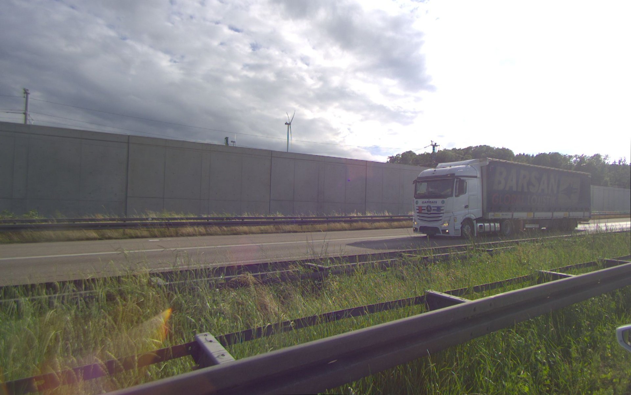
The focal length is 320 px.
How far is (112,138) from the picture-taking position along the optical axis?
20420mm

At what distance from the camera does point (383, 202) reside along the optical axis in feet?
108

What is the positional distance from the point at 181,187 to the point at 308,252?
1578 cm

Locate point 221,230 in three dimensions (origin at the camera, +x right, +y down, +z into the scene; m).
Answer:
(-5.29, 1.61, 17.63)

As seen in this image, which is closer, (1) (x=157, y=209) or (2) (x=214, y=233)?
(2) (x=214, y=233)

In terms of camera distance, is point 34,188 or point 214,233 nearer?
point 214,233

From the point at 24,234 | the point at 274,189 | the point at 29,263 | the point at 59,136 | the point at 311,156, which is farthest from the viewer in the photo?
the point at 311,156

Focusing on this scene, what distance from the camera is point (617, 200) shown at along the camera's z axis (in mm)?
67840

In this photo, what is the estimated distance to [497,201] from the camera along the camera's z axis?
17.8 meters

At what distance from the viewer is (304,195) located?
27.9m

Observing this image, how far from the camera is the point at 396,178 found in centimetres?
3389

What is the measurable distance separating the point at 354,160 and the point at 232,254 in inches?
890

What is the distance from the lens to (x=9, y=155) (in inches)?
704

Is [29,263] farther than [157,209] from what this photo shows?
No

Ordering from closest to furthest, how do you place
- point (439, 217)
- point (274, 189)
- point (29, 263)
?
point (29, 263) < point (439, 217) < point (274, 189)

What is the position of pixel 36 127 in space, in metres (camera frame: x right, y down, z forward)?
(-16.09, -3.95, 18.49)

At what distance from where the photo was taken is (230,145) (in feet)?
80.3

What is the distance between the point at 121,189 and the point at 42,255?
1255cm

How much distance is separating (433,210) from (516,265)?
12.9 m

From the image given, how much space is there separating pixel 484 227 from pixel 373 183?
15796 millimetres

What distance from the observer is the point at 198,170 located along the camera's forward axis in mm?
23260

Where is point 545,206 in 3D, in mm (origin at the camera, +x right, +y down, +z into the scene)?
(14403, 419, 20490)

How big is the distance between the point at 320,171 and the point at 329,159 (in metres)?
1.42
